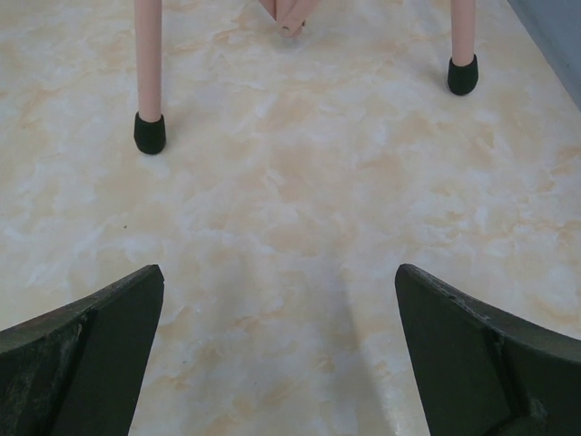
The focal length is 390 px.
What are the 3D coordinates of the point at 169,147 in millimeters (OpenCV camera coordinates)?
(-82, -48, 267)

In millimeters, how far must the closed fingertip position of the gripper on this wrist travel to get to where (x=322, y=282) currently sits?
79

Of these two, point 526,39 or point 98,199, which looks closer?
point 98,199

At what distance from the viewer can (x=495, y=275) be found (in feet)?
0.733

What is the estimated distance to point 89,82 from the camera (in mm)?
296

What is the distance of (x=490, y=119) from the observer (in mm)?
275

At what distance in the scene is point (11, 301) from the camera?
220 mm

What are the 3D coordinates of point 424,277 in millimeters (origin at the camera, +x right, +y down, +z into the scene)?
(45, 20, 131)

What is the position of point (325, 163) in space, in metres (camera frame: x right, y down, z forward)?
(0.023, -0.035, 0.260)

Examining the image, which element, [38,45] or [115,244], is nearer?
[115,244]

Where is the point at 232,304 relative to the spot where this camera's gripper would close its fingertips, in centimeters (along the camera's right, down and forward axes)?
(-2.8, 2.7, 6.9)

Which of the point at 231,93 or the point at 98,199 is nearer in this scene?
the point at 98,199

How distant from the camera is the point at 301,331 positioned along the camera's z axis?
0.210m

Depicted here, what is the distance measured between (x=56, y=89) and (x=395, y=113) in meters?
0.252

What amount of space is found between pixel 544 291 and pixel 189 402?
0.201 metres

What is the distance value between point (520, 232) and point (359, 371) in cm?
12.9

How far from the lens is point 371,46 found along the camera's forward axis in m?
0.309

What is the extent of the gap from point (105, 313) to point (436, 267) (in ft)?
0.598

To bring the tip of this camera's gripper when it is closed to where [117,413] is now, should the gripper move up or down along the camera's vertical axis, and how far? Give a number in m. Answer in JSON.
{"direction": "down", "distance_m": 0.033}

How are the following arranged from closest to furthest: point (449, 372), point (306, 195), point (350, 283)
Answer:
point (449, 372), point (350, 283), point (306, 195)

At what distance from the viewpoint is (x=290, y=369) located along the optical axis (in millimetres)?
202

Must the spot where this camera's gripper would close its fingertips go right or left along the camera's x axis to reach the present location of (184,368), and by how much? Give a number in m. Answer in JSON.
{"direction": "left", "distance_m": 0.051}

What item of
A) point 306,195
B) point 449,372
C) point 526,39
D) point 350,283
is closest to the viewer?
point 449,372

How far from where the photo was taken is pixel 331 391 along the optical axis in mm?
196

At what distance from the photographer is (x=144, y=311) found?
0.129m

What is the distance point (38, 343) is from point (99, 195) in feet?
0.633

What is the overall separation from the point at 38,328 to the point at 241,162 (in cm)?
18.7
